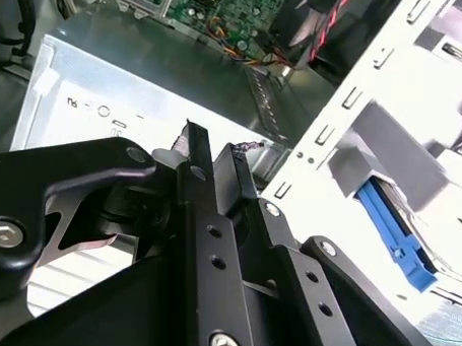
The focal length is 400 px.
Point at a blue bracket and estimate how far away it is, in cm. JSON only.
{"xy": [399, 240], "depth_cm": 30.2}
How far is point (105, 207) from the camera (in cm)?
10.8
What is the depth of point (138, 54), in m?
0.235
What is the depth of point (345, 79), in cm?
18.5
